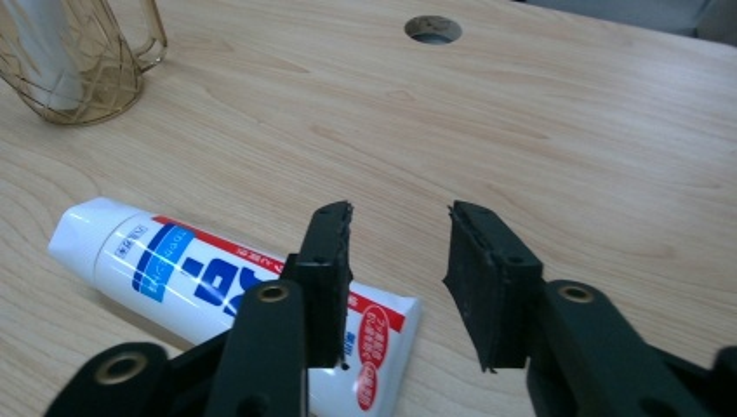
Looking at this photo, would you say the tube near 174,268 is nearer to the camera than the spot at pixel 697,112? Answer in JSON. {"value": true}
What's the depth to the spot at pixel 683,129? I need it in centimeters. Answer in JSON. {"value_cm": 24.8}
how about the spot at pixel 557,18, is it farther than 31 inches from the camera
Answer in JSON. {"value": false}
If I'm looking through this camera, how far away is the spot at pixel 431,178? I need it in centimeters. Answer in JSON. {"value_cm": 22.1}
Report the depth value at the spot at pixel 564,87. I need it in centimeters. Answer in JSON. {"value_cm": 27.5}
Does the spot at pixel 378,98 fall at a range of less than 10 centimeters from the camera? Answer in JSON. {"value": false}
